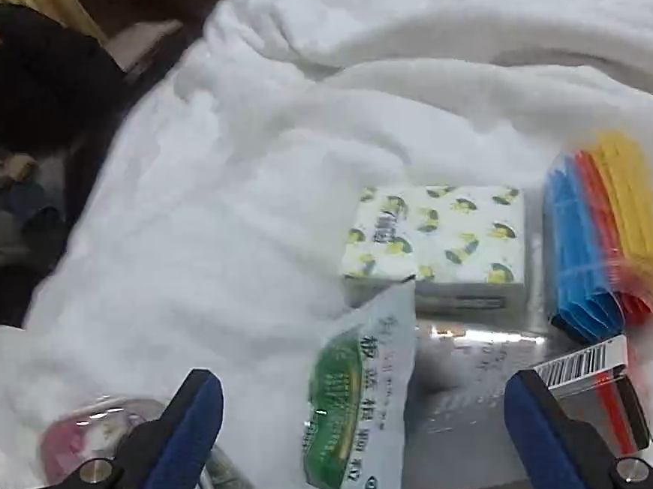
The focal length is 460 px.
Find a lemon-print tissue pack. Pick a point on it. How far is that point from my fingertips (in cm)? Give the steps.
Where the fingertips would meet: at (367, 380), depth ≈ 12.9 cm
Lemon-print tissue pack: at (452, 238), depth ≈ 17.4 cm
Ahead = object depth − fingertip depth = 17.4 − 12.9 = 4.5 cm
Right of the fingertips ≈ 3.3 cm
Down from the fingertips ≈ -4.2 cm
Straight-line distance = √(ahead² + right² + down²) = √(4.5² + 3.3² + (-4.2)²) = 7.0 cm
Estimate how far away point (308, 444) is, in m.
0.160
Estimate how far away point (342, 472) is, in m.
0.143
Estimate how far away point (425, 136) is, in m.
0.230
